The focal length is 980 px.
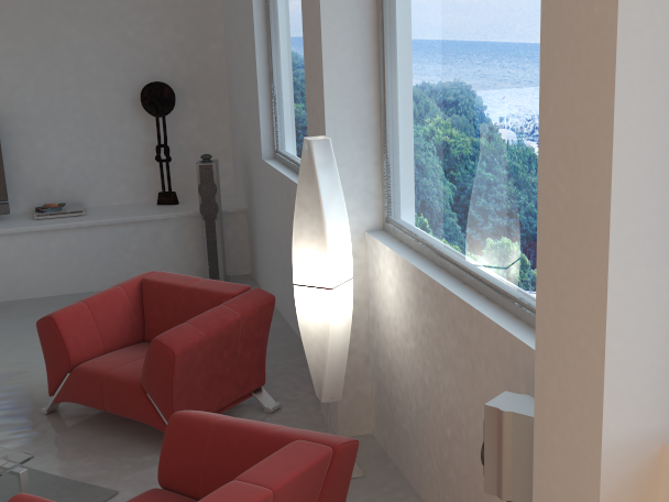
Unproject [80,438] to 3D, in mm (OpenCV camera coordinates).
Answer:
(-1494, 1105, 5714)

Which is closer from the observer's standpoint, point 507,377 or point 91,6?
point 507,377

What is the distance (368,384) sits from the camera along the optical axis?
5550 mm

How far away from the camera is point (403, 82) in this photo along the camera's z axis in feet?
16.0

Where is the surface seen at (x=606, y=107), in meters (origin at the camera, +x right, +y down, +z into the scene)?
(0.68, -0.36, 2.46)

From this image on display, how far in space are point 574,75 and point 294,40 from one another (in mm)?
4613

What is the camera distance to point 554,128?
2.74 meters

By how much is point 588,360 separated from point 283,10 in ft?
16.8

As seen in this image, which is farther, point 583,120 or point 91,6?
point 91,6

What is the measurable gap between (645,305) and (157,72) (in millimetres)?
7127

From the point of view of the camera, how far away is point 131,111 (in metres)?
9.05

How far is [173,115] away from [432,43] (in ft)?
16.8

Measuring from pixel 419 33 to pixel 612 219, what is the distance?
2307 millimetres

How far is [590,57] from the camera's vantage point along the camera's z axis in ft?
8.25

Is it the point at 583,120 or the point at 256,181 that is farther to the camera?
the point at 256,181

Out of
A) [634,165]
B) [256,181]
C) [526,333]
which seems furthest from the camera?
[256,181]

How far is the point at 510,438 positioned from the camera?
319 centimetres

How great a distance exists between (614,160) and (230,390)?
3715 mm

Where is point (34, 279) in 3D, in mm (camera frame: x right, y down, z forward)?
(-2635, 247, 8561)

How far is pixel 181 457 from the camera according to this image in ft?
13.9

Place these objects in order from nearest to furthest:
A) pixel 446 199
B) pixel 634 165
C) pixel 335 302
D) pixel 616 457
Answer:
pixel 634 165
pixel 616 457
pixel 446 199
pixel 335 302

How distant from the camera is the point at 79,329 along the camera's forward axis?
19.3 feet

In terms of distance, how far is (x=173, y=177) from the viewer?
9.29m
